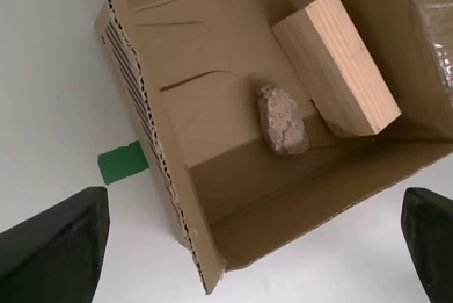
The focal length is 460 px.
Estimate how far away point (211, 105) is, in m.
0.403
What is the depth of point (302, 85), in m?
0.437
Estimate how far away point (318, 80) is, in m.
0.412
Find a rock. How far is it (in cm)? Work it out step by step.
Pixel: (280, 118)
Edge pixels: (272, 85), (290, 154)
Size in pixels = √((290 − 272)² + (154 − 85)²) = 71 px
Physical size ≈ 6.3 cm
Distance = focal length × physical size ÷ size in pixels = 460 × 6.3 ÷ 71 = 40.8 cm
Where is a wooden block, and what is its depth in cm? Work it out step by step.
Pixel: (322, 43)
Edge pixels: (303, 9), (373, 134)
Size in pixels = √((373 − 303)² + (134 − 9)²) = 143 px
Physical size ≈ 12.1 cm
Distance = focal length × physical size ÷ size in pixels = 460 × 12.1 ÷ 143 = 38.9 cm
